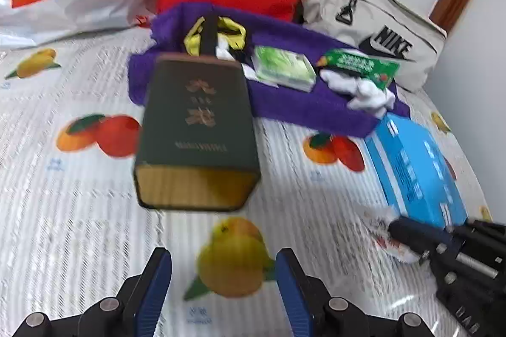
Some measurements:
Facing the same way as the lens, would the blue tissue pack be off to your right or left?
right
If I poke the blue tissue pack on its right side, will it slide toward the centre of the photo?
yes
